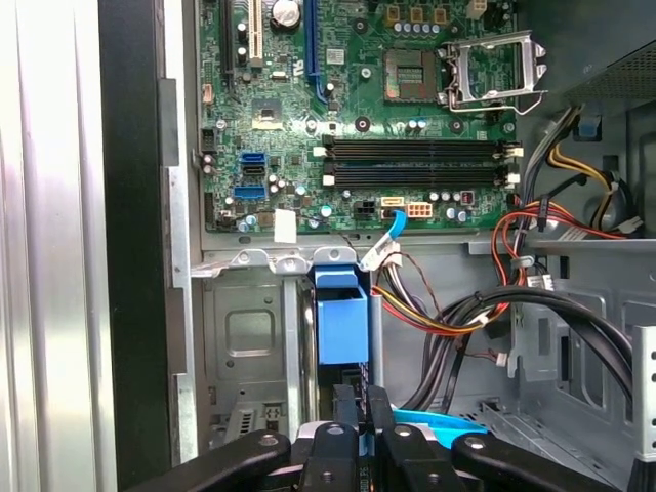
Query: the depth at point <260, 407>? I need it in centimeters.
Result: 31.0 cm.
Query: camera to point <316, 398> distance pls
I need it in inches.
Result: 6.8 in.
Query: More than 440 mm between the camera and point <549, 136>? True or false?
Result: False.
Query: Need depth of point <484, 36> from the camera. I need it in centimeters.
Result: 32.1 cm.
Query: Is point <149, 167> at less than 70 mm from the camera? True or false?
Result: False.
